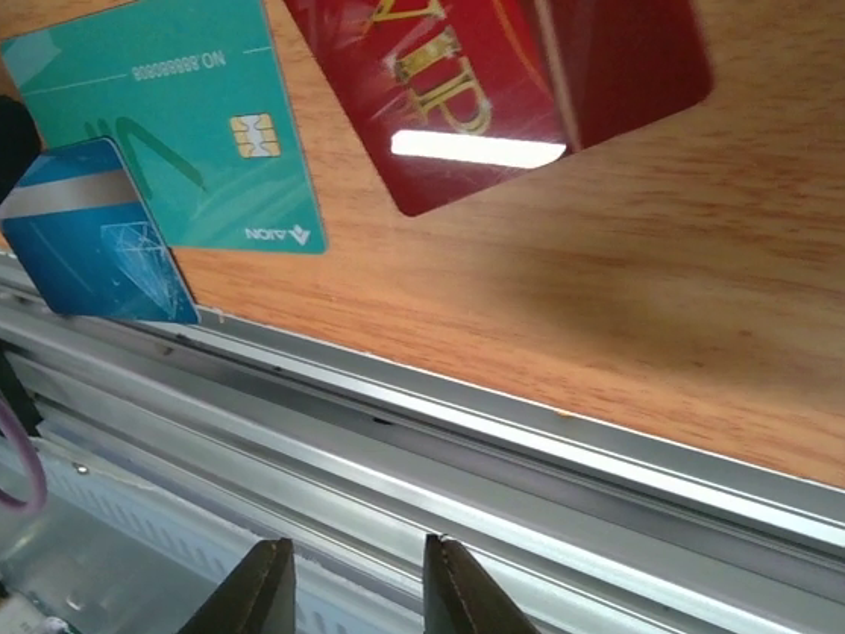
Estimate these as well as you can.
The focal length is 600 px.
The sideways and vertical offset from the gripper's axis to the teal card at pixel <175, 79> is 38mm to the left and 71mm up.
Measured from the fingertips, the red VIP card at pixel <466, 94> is 77mm away.
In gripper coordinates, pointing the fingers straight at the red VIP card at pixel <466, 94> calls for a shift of 17mm to the right and 69mm up.
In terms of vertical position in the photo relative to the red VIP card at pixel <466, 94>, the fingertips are further down.
